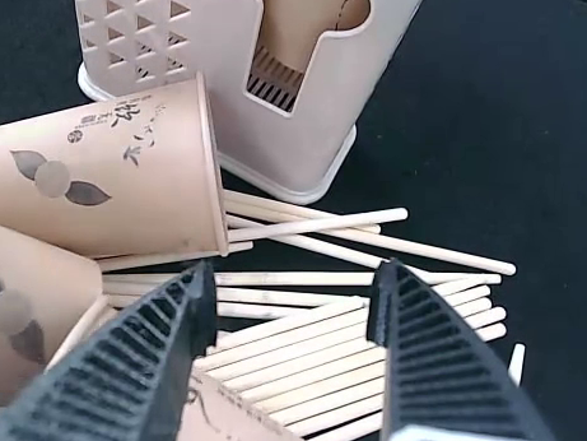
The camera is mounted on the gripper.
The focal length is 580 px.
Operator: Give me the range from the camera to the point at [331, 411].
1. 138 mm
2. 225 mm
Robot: 2.
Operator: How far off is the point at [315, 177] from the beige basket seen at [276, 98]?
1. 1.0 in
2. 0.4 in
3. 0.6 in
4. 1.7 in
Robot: 4.
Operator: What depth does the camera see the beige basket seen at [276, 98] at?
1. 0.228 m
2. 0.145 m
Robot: 1.
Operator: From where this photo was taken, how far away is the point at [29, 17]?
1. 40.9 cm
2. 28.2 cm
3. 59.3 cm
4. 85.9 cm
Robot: 2.
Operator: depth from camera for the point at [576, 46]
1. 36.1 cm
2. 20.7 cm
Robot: 1.
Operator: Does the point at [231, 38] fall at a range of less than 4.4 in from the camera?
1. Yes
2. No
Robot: 2.
